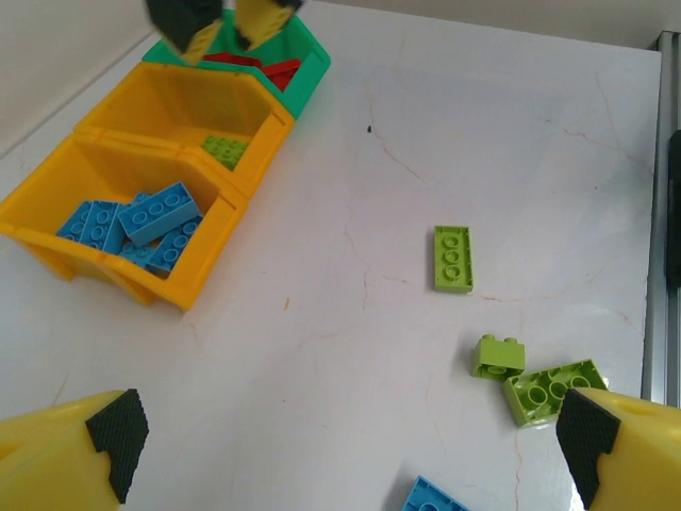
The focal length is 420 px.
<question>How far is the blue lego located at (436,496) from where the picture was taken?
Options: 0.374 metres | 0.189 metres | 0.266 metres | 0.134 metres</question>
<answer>0.266 metres</answer>
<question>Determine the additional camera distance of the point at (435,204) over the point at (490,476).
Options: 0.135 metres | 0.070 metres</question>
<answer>0.135 metres</answer>
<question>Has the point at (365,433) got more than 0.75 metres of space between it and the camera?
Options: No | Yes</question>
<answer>No</answer>
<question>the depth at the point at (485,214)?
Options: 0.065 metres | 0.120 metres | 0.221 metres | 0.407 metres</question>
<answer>0.407 metres</answer>
